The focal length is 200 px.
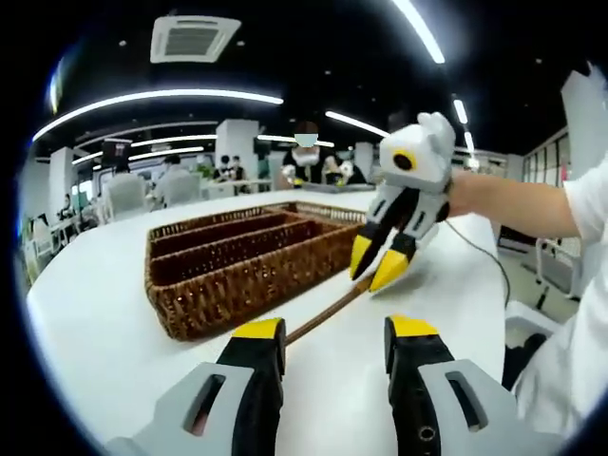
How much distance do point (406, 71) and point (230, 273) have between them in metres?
3.467

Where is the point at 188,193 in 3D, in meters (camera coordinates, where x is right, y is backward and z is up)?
(-1.435, -1.714, 0.435)

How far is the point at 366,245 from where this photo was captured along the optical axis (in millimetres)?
217

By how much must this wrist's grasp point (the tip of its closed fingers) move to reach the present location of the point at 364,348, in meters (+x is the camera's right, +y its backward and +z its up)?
(0.032, -0.010, -0.036)

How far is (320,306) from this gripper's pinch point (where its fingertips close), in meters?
0.064

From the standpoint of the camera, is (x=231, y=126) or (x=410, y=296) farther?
(x=231, y=126)

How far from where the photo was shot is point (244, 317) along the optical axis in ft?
0.531

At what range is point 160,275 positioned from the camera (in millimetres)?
160

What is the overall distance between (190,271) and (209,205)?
2.273 ft

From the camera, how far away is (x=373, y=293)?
206 mm

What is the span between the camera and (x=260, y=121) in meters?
3.717

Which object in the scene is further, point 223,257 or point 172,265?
point 223,257

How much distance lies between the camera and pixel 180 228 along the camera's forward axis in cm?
29.8

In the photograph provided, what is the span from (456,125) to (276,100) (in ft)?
12.453

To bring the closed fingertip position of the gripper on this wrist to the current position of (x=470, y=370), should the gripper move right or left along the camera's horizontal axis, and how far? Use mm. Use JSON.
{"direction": "right", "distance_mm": 57}

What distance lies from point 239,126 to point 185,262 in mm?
4269

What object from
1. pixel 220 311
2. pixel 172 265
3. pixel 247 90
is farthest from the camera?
pixel 247 90

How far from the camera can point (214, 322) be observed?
0.458ft

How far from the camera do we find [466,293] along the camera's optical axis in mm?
190

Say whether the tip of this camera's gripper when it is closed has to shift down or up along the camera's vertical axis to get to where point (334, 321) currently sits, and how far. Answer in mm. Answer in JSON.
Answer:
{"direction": "down", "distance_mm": 25}

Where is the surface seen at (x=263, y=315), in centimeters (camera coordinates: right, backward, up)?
(-5.7, -16.8, -7.4)

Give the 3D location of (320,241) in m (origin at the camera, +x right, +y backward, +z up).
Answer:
(-0.006, -0.222, -0.008)

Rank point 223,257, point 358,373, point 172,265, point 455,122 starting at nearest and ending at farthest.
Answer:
1. point 358,373
2. point 172,265
3. point 223,257
4. point 455,122

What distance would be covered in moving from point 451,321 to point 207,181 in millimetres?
2722

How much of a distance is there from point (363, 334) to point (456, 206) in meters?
0.196

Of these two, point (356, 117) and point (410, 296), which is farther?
point (356, 117)

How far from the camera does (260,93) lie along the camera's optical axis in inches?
110.90
